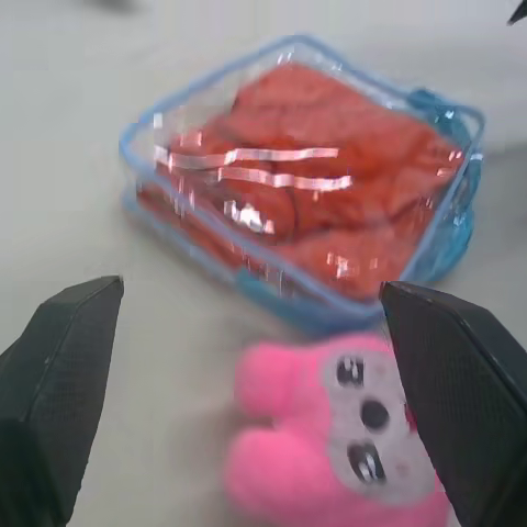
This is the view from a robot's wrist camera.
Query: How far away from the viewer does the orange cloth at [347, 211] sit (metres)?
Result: 0.267m.
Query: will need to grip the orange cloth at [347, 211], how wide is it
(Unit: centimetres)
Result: 16.0cm.
